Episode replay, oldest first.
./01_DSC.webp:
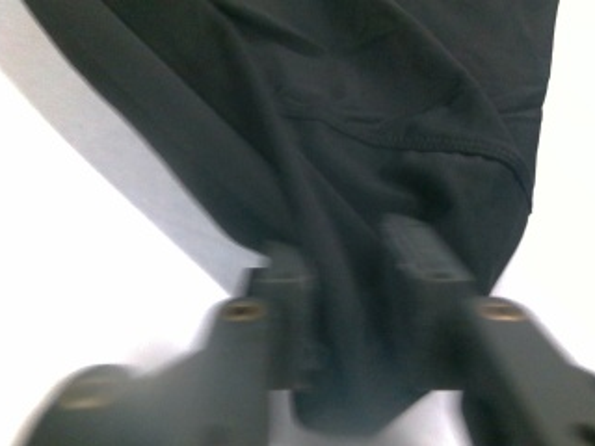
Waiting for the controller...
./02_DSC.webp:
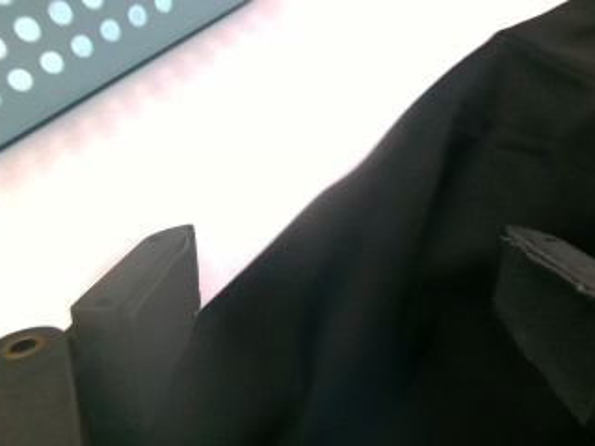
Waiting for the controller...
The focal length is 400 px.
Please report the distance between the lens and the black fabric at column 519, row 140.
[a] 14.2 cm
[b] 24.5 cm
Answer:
[a]
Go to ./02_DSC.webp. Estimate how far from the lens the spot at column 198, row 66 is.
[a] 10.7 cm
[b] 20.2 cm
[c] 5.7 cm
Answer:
[b]
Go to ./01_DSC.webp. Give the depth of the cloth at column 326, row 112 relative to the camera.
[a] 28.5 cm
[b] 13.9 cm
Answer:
[b]
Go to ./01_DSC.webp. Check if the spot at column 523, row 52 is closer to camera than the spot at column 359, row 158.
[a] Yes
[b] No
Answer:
[b]
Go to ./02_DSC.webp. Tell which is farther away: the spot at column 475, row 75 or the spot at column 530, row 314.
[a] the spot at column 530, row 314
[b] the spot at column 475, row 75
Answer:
[b]
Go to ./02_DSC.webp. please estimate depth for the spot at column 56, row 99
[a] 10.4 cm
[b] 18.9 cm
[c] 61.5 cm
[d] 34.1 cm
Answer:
[b]
